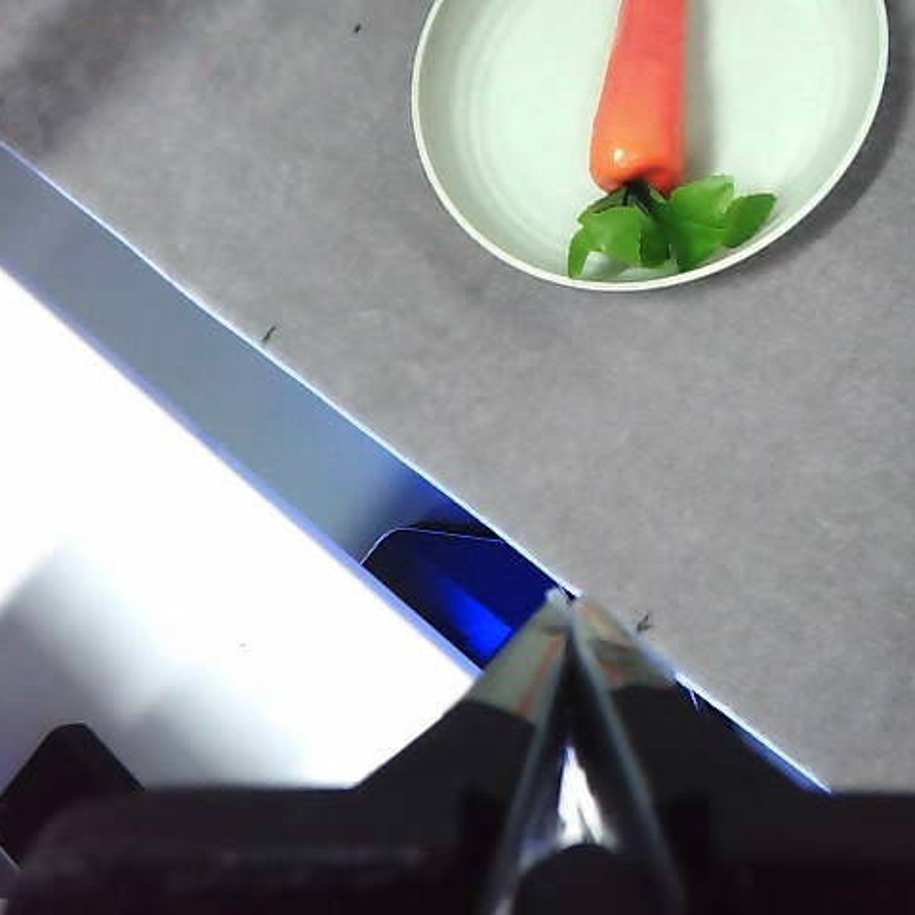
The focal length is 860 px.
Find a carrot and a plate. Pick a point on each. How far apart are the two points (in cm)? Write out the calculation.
Carrot: pixel (639, 122), depth ~ 33.8 cm
Plate: pixel (788, 75), depth ~ 36.8 cm
Gap across the image ~ 7.3 cm
Depth gap = 36.8 - 33.8 = 3.0 cm
Distance = sqrt(gap across the image**2 + depth gap**2) = sqrt(7.3**2 + 3.0**2) = 7.9 cm
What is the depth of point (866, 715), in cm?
31.8
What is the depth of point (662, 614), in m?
0.340
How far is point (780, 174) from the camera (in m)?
0.358
